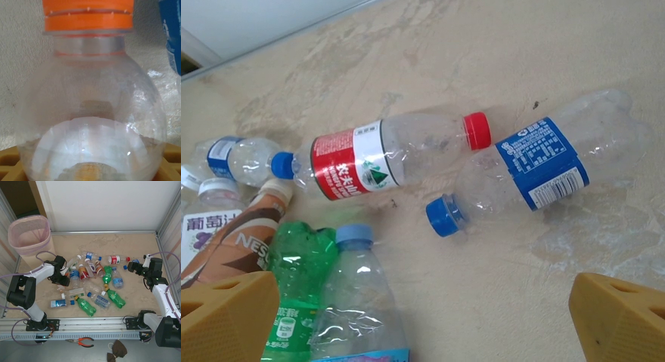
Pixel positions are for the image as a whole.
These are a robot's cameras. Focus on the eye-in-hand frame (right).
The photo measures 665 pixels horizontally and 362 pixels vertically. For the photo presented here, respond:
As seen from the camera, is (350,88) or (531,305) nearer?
(531,305)

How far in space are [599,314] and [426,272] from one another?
0.18m

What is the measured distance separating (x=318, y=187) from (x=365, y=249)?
6.7cm

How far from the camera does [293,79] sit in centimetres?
45.1

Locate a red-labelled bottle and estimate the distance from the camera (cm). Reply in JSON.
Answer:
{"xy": [378, 155], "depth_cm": 24.4}

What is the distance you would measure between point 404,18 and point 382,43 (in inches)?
1.80

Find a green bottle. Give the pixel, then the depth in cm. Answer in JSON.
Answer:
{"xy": [294, 279], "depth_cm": 23.9}

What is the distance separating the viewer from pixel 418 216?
0.28 meters

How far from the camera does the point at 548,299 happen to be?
209 millimetres

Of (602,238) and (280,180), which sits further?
(280,180)

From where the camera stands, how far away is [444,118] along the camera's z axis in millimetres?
256

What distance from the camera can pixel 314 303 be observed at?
240 mm

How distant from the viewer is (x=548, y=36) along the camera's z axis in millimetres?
299

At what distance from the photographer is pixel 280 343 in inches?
8.57

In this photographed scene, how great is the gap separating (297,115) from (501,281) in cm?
34.1

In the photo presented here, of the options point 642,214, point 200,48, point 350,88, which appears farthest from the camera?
point 200,48

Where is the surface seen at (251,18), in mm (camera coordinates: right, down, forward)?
(-335, -317, 583)

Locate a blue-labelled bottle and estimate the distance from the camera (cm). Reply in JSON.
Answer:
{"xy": [544, 162], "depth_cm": 19.4}

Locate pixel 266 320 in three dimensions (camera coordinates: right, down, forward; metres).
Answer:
(-0.047, 0.043, 0.089)

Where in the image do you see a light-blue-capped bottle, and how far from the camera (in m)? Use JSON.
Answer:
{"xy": [358, 302], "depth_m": 0.220}

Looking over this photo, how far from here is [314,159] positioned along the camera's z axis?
0.832 feet
